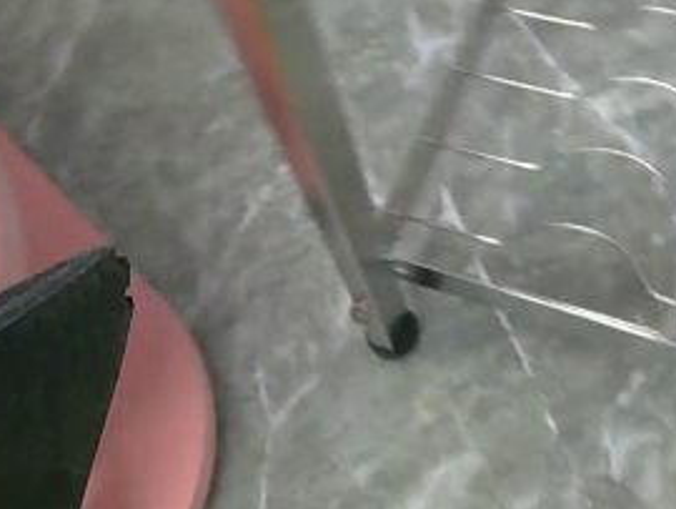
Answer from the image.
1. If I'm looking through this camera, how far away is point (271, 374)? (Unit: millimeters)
445mm.
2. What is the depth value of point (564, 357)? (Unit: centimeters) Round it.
42cm.
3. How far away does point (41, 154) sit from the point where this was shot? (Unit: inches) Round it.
20in.
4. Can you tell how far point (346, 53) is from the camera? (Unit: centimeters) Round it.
50cm.
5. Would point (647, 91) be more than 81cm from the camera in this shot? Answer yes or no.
No.
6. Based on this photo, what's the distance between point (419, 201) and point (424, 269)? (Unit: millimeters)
39mm.
